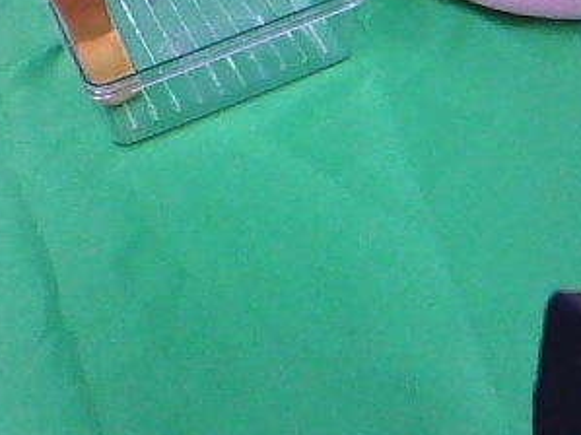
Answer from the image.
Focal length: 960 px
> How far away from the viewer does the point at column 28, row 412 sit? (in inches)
14.6 in
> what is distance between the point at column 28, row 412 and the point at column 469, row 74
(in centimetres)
24.4 cm
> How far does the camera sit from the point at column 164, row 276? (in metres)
0.399 m
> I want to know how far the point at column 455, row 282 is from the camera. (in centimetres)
39.4 cm
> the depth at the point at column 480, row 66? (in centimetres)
45.1 cm
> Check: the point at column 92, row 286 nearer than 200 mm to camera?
no
